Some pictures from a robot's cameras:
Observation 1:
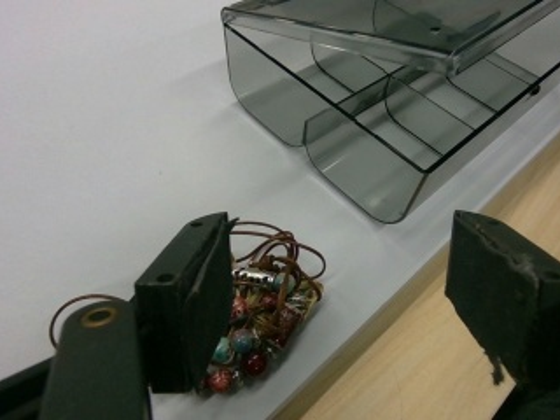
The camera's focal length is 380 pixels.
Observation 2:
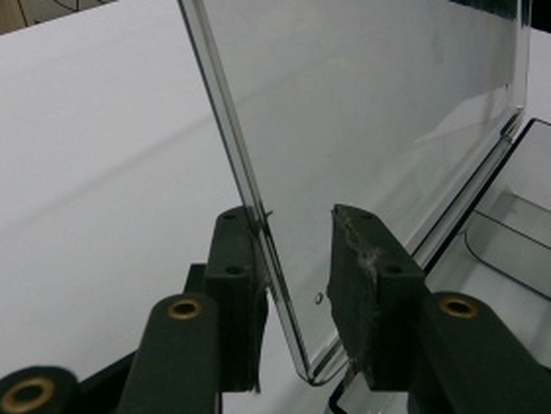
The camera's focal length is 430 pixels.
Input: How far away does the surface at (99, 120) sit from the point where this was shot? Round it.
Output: 10 inches.
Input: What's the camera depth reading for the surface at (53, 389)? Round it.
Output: 2 inches.
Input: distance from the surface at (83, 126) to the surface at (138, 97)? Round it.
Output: 2 inches.
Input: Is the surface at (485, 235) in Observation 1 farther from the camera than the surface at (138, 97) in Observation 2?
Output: No.
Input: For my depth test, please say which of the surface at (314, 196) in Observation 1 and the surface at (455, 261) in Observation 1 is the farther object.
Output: The surface at (314, 196) in Observation 1.
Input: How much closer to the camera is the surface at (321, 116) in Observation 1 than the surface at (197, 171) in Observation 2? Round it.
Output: 3 inches.
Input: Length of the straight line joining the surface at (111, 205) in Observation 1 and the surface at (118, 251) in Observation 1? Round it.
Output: 1 inch.
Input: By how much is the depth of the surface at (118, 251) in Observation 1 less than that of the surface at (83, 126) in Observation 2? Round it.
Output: 4 inches.
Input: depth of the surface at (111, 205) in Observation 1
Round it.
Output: 7 inches.
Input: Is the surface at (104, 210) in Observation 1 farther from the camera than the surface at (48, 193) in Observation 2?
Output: No.
